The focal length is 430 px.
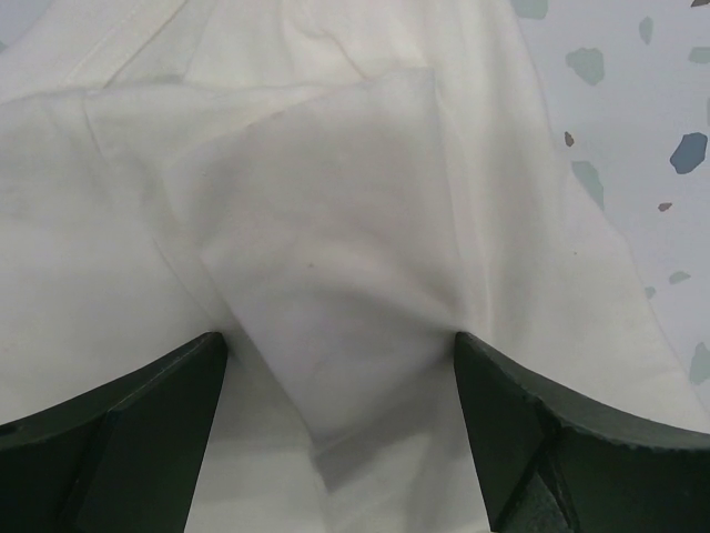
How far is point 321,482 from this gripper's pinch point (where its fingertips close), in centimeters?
5.4

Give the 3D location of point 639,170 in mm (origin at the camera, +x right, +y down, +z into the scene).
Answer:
(101, -36, 155)

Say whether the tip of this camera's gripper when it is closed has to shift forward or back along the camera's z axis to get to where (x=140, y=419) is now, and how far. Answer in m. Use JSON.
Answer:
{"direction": "back", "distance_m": 0.059}

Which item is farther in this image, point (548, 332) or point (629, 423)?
point (548, 332)

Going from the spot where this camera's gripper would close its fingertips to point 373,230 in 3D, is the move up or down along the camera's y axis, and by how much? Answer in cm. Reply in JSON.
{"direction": "up", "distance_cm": 3.7}

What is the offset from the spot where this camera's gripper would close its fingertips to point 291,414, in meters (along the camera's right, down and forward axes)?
(-0.017, 0.027, 0.005)

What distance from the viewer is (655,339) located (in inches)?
6.49

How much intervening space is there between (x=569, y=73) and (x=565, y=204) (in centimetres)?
4.5

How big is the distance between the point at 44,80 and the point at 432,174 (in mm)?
128

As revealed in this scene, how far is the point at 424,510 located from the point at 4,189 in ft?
0.587

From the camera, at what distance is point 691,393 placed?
6.66 inches

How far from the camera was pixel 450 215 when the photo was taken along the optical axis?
5.71 inches

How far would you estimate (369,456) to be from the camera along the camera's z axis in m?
0.156

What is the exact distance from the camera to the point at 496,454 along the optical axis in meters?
0.104

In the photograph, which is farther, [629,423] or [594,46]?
[594,46]

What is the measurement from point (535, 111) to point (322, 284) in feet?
0.303

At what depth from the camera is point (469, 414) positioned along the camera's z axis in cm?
12.7

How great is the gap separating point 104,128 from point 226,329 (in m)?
0.074

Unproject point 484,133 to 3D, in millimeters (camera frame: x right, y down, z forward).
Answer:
(41, -46, 147)

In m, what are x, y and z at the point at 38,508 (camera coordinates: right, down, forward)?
(-0.046, 0.034, 0.061)

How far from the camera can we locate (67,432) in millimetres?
69

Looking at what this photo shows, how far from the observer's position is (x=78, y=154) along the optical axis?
13.7 cm

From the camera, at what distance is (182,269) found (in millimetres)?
142

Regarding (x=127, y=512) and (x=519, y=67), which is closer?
(x=127, y=512)

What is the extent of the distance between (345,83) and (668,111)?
0.116 m
